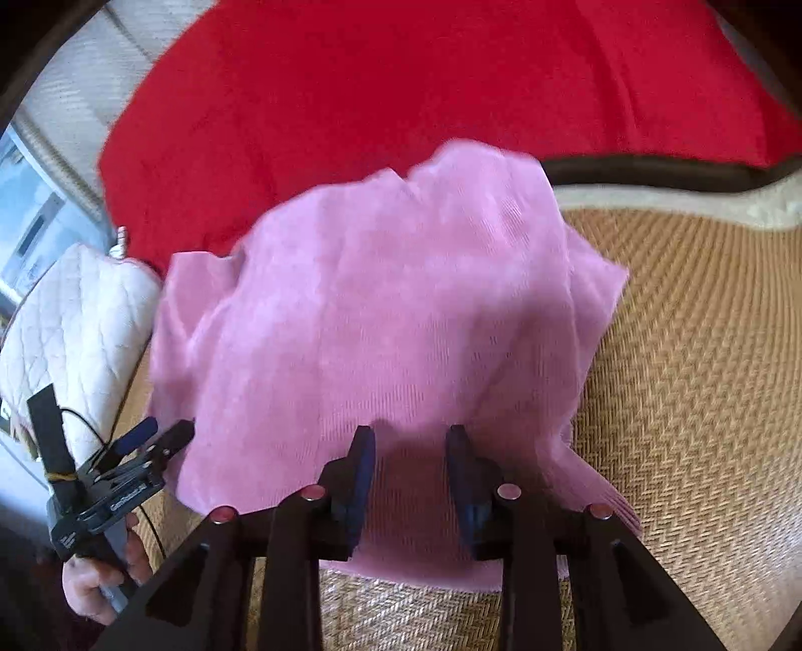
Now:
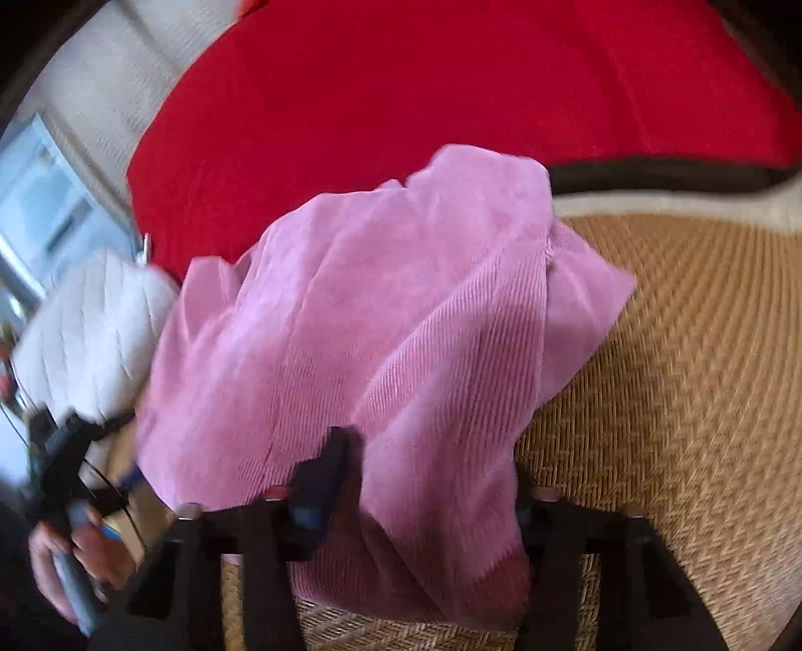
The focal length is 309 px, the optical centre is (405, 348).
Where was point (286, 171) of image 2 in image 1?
[272, 158]
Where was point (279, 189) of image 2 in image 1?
[265, 176]
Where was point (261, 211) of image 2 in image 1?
[245, 200]
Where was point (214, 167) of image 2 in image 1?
[192, 155]
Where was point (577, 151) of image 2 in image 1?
[568, 147]
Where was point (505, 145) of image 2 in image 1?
[499, 138]
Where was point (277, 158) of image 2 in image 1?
[262, 145]
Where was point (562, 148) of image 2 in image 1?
[554, 144]
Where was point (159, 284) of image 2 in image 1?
[139, 277]
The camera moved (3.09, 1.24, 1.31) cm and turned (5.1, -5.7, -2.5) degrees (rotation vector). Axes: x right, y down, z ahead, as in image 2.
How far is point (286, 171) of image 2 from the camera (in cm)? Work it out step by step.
In image 1: (272, 158)
Lens distortion: too large to triangulate
Depth by eye: about 34.6 cm
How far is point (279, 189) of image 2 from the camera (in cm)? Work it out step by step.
In image 1: (265, 176)
Lens distortion: too large to triangulate
Depth by eye: about 36.3 cm
